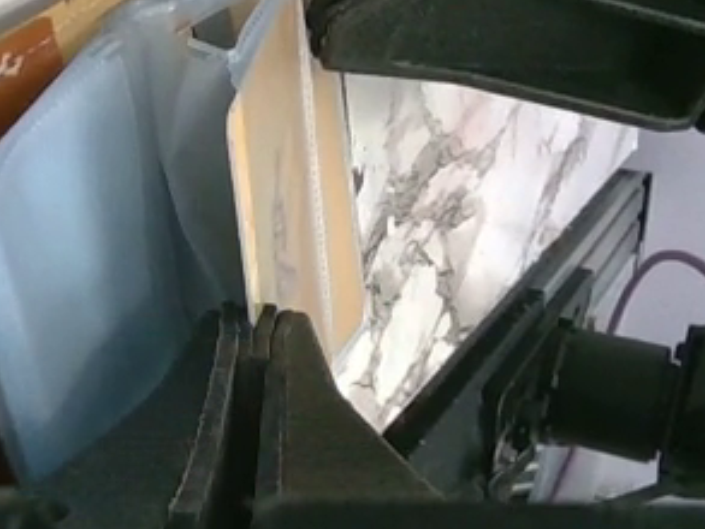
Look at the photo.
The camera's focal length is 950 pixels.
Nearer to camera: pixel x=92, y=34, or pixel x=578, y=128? pixel x=92, y=34
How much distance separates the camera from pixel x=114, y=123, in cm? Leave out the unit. 12.3
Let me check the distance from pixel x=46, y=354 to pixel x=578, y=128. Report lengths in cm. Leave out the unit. 45.1
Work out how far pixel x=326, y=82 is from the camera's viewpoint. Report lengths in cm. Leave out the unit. 18.3
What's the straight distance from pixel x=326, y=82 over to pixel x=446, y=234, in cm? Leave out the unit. 16.4
